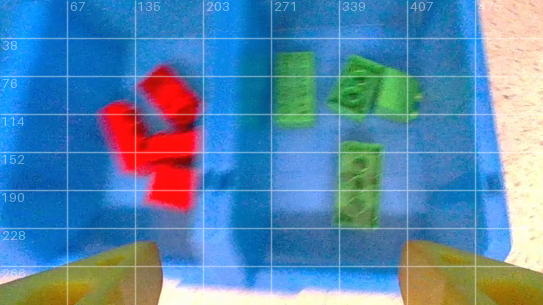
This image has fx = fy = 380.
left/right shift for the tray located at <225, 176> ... Left: 29 mm
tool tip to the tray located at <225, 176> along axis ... 109 mm
